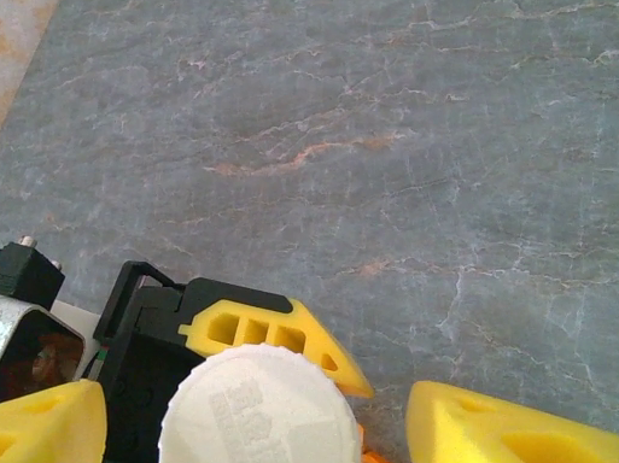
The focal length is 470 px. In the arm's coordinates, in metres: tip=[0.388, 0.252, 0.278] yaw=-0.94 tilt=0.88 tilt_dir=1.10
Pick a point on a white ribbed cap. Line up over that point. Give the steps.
White ribbed cap: at (258, 444)
Where the gripper would land: (264, 402)
Error right in the picture ≈ -0.001 m
Error up in the picture ≈ -0.008 m
Picture right, in the arm's axes = (cos(yaw), sin(yaw)) = (cos(-0.94), sin(-0.94)) = (0.590, -0.808)
Picture up, in the arm's axes = (-sin(yaw), cos(yaw)) = (0.808, 0.590)
Move = error right × picture right + error up × picture up = -0.001 × (0.590, -0.808) + (-0.008) × (0.808, 0.590) = (-0.007, -0.004) m
Goal = tip + move = (0.388, 0.252) + (-0.007, -0.004) = (0.381, 0.248) m
Length of the move = √((-0.007)² + (-0.004)²) = 0.008 m
Lined up already (within 0.02 m)? 0.008 < 0.02, so yes
